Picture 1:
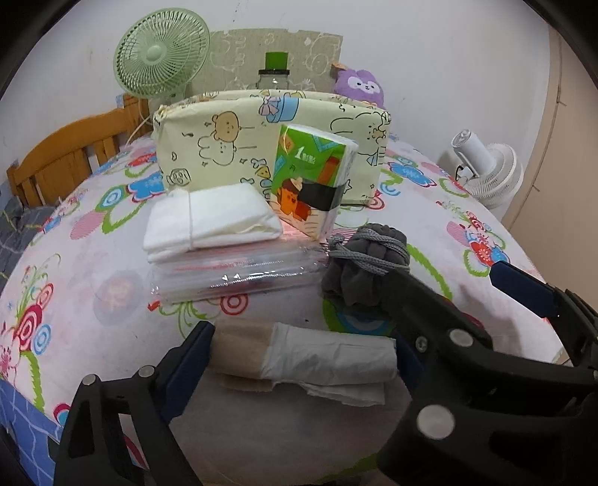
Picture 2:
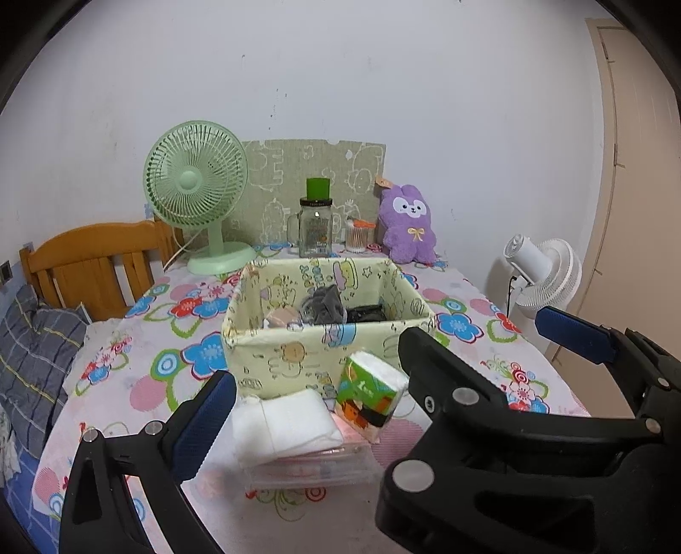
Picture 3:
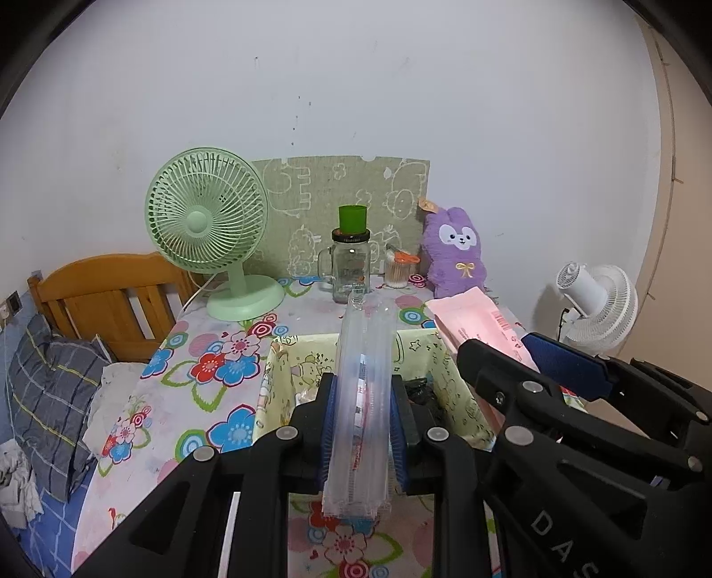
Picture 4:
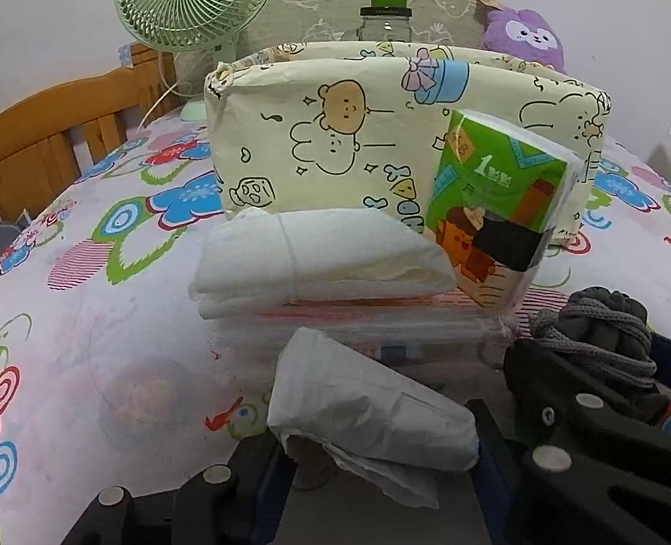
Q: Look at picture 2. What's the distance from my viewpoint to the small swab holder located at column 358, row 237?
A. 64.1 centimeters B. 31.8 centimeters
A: A
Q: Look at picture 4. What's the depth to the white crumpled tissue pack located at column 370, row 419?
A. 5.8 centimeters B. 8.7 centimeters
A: B
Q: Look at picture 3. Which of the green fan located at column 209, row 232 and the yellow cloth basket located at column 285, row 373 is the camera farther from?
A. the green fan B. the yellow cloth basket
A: A
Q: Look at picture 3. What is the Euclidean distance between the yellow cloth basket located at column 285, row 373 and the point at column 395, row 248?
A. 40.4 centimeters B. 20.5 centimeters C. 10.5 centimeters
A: A
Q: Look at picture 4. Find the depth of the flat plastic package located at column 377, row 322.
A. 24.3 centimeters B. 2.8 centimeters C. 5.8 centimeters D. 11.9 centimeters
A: D
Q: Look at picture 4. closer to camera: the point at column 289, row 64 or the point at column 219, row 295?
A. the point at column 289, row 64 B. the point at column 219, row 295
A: B
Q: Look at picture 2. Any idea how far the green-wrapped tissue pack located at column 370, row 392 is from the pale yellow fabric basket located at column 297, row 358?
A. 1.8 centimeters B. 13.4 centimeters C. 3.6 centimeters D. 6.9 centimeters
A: D
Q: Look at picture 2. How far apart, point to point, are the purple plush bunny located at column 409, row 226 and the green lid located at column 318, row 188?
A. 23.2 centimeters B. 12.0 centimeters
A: A
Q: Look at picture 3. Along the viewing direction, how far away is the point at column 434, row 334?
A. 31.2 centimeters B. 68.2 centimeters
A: A
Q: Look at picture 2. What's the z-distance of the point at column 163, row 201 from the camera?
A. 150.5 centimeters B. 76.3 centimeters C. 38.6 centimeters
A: C
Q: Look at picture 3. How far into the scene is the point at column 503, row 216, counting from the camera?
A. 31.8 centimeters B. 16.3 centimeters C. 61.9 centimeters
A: C
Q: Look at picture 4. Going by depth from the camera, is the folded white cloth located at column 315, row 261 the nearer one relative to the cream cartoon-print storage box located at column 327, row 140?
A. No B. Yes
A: B
